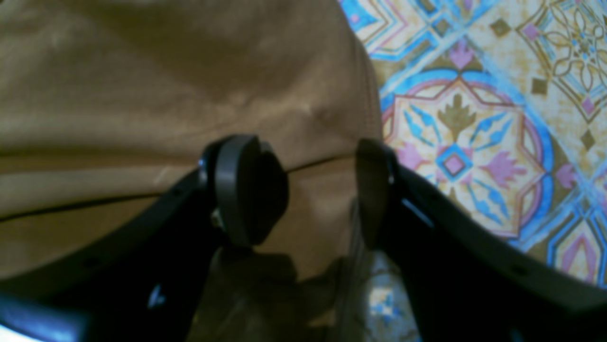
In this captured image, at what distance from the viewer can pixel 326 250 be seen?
98 millimetres

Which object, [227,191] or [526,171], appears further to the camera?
[526,171]

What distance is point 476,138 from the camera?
0.376 ft

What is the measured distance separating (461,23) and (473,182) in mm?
73

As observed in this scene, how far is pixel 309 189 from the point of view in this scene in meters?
0.102

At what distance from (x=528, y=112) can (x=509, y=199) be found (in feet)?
0.132

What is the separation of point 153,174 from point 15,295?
0.227 ft

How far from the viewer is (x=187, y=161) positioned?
11.0 centimetres

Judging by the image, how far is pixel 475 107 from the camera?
116mm

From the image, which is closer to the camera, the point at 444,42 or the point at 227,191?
the point at 227,191

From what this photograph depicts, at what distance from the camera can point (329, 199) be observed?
10.1 cm

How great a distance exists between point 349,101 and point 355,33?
3.9cm

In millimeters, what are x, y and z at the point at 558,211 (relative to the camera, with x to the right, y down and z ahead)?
(111, 17, 112)

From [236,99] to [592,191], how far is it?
161mm

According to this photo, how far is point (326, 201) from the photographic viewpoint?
10.1 cm

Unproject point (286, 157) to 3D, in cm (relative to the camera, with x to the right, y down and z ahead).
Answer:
(-0.7, -0.5, 10.3)

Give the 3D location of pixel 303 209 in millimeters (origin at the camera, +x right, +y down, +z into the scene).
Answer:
(0, 15, 100)

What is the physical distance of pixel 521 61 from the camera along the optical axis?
0.384ft

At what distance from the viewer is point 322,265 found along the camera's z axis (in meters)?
0.097

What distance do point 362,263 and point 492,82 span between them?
0.327ft
